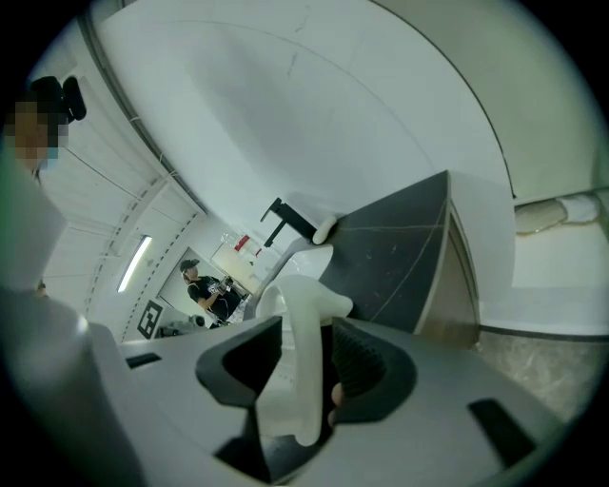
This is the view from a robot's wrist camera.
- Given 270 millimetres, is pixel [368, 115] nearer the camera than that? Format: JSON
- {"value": true}
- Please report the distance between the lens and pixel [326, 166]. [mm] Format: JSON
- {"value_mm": 268}
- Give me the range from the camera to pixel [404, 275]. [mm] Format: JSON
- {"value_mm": 118}
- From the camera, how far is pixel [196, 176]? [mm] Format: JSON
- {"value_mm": 1044}
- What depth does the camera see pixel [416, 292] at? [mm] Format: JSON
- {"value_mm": 98}
